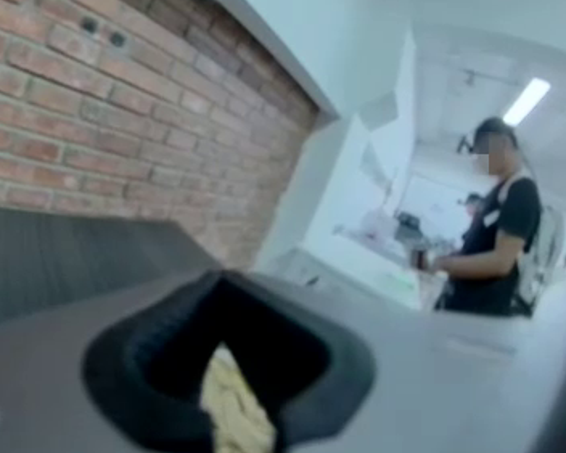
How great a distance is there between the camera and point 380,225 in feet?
7.943

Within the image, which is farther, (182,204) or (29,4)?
(182,204)

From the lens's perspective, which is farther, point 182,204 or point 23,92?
point 182,204

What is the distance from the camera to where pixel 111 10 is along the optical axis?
272mm

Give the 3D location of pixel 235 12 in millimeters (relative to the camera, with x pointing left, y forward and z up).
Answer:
(93, 453, 543)

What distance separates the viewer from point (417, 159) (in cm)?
559.8

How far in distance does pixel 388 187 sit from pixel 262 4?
139.50 inches

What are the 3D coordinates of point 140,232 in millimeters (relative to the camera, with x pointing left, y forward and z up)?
(361, 568, -31)

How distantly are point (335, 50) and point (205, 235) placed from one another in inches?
35.74

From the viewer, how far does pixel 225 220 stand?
97.4 cm

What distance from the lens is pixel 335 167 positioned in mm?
1193

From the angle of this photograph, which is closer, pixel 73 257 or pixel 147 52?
pixel 73 257

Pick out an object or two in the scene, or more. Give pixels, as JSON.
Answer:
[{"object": "yellow cloth", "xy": [240, 424]}]

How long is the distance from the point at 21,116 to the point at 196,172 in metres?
0.511

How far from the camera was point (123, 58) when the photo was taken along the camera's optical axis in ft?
1.159

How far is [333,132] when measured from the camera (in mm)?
1177

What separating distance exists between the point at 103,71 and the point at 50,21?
15.3 centimetres

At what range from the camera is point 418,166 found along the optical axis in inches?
220.28
